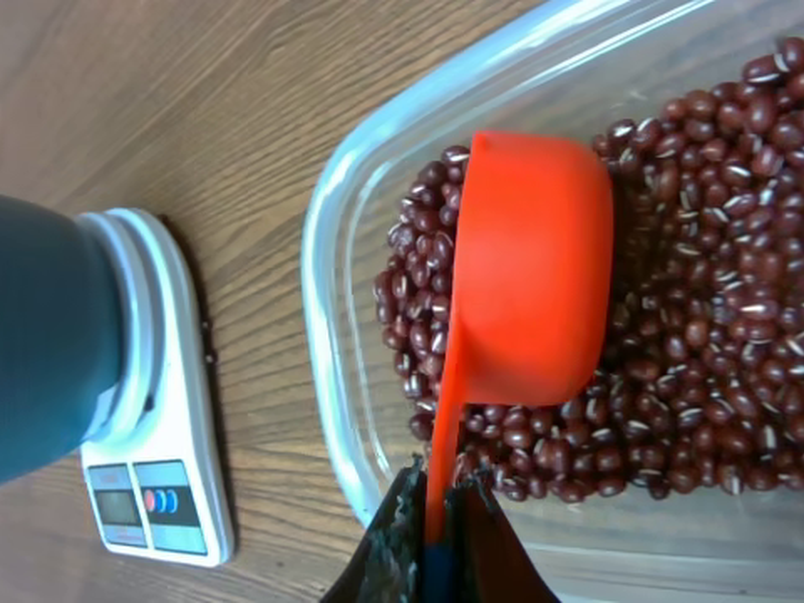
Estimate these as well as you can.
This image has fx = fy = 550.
Advance the TCP 16 mm along its approach direction: would it remain short of the beans at [794, 302]? True or false?

True.

Which direction and how far sideways to align the fingertips with the beans at [794, 302]? Tell me briefly.

Close to 76 mm to the right.

How far back from the lens is the orange scoop at [535, 270]? Tell me briefly.

The camera is 101 mm from the orange scoop at [535, 270].

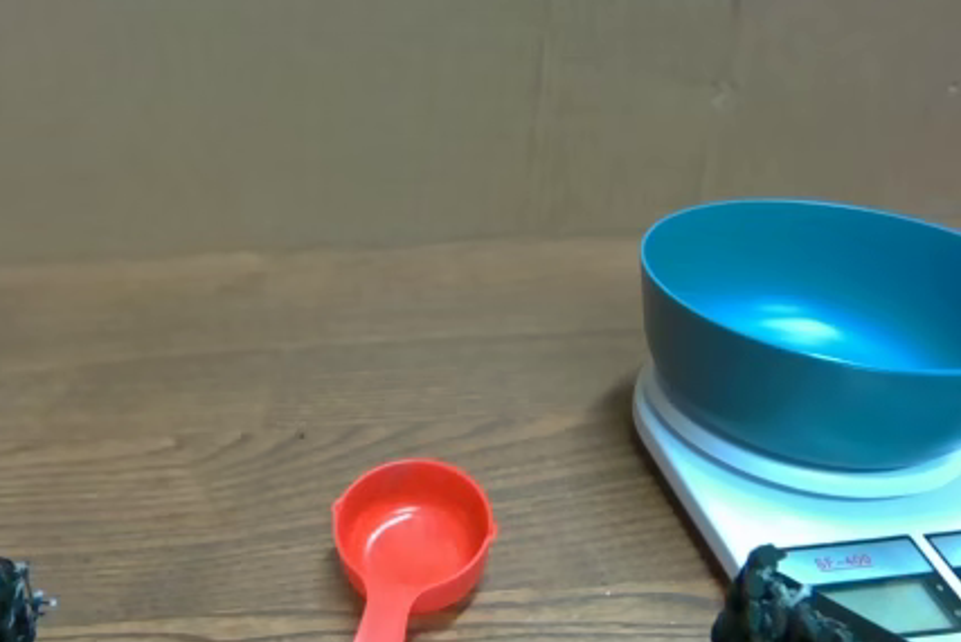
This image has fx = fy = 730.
Advance the TCP 400 mm along its approach direction: would it remain short of the blue bowl at [856, 327]? True or false?

False.

Which direction and how far sideways to align the fingertips with the white scale at [948, 566]? Tell me briefly.

Close to 218 mm to the right.

How far back from the lens is the white scale at [948, 566]? Tell me briefly.

The camera is 280 mm from the white scale at [948, 566].

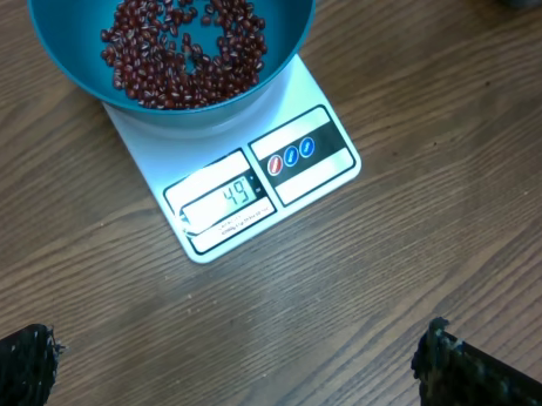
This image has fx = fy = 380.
Advance the TCP 100 mm along its approach direction: would it remain short of the white scale at [258, 176]? True or false?

True.

Which direction and how far sideways to align the fingertips with the white scale at [258, 176]? Tell me briefly.

Close to 13 mm to the right.

How far back from the lens is the blue bowl at [169, 53]? Tell me briefly.

The camera is 275 mm from the blue bowl at [169, 53].

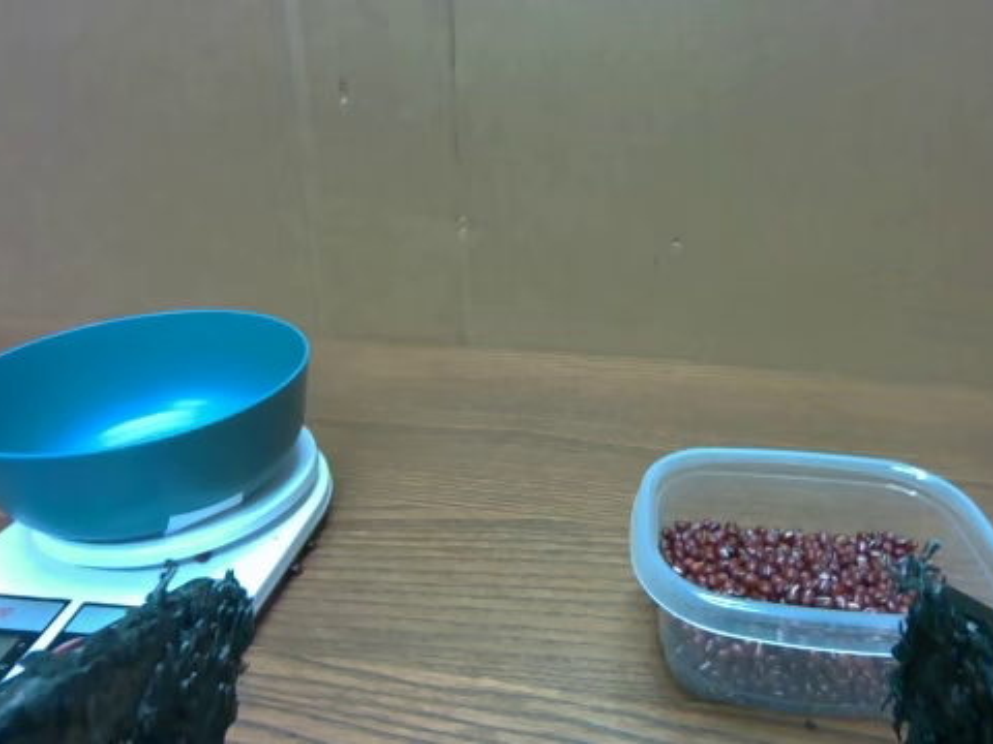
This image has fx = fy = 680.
Advance the TCP 600 mm along its approach direction: would it remain short of the blue bowl at [125, 416]? True or false?

False.

Which direction and how far sideways to align the fingertips with the white scale at [50, 569]? Tell me briefly.

Close to 259 mm to the left.

How far back from the lens is the white scale at [50, 569]? Tell me briefly.

The camera is 324 mm from the white scale at [50, 569].

